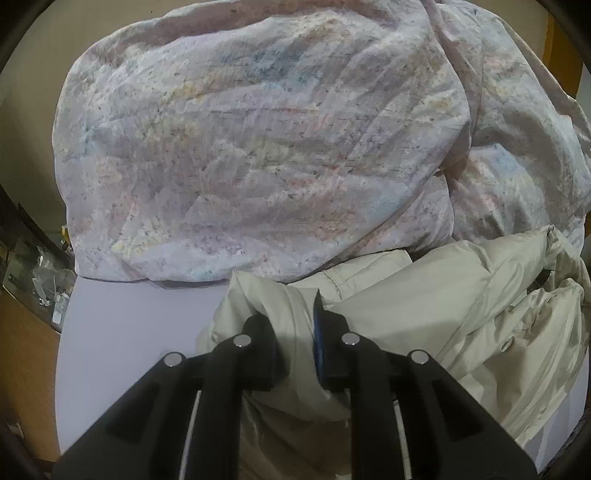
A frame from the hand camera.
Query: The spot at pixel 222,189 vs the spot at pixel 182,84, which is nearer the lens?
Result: That's the spot at pixel 182,84.
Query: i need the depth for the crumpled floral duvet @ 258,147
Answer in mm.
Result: It's roughly 169 mm from the lens.
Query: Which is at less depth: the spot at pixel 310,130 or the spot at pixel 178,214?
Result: Looks like the spot at pixel 310,130.
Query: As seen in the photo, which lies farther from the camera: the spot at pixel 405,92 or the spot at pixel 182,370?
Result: The spot at pixel 405,92, I'd say.
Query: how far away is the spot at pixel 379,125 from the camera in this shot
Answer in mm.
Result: 168 mm.
